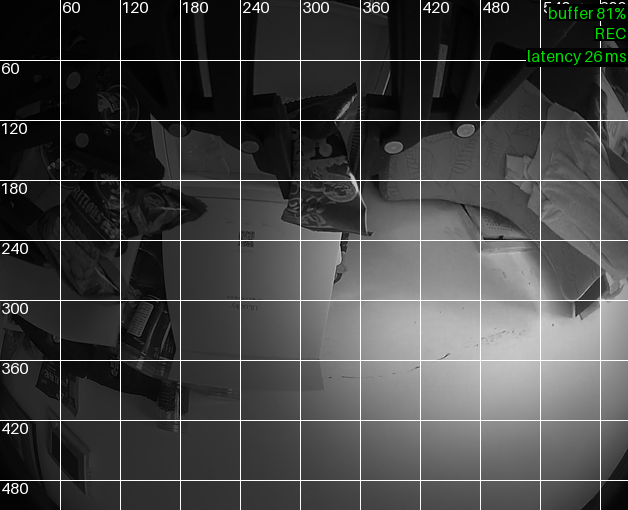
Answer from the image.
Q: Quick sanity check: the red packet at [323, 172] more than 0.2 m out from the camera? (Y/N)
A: N
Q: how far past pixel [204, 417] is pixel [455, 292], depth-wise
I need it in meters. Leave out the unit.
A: 0.195
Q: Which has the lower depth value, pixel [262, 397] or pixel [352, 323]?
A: pixel [262, 397]
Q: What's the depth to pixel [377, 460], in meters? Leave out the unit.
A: 0.301
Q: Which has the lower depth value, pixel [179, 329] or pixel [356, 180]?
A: pixel [356, 180]
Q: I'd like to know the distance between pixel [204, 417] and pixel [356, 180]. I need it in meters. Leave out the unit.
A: 0.463
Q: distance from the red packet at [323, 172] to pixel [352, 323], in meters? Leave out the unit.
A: 0.422
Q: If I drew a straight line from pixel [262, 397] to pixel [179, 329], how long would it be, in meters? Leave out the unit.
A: 0.196
